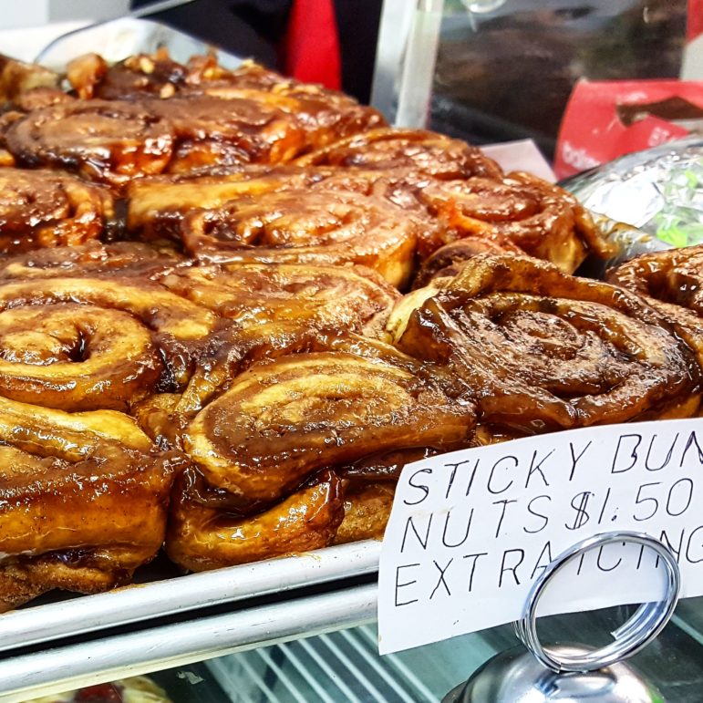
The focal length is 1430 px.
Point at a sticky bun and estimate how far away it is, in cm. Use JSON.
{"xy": [320, 417], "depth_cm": 46.6}
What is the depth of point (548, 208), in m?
0.659
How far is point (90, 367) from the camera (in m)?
0.475
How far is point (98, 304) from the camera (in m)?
0.518
